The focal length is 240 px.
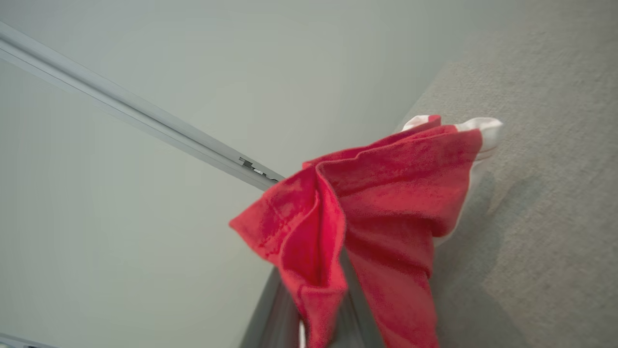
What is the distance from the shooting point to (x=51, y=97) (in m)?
0.497

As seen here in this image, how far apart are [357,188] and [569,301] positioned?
0.113m

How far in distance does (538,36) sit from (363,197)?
0.234 meters

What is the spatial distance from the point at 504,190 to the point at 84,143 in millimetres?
784

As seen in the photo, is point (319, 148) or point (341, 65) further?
point (319, 148)

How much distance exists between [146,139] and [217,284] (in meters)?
0.501

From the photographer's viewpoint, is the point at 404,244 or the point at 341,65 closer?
the point at 404,244

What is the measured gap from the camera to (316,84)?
1.807 ft

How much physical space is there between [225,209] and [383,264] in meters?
0.606

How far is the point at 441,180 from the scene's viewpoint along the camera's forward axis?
146 mm

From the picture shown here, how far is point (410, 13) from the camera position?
1.653 ft

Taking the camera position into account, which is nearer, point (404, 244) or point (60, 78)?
point (404, 244)

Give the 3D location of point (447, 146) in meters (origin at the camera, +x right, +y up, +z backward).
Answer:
(0.081, 0.027, -0.139)

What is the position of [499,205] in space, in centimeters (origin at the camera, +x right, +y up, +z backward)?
(12.7, -0.8, -15.6)

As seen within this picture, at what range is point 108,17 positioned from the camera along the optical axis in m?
0.446

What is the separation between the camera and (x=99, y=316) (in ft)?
2.621

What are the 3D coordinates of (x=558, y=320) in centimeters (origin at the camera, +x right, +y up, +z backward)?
(11.7, -6.0, -10.5)

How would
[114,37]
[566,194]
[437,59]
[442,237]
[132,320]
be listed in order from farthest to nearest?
[132,320]
[437,59]
[114,37]
[442,237]
[566,194]

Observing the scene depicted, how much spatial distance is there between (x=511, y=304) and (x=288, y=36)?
22.26 inches

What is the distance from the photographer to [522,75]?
7.63 inches

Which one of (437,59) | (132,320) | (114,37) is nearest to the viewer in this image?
(114,37)

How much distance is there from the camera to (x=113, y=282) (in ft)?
2.433

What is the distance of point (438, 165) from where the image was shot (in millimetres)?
143
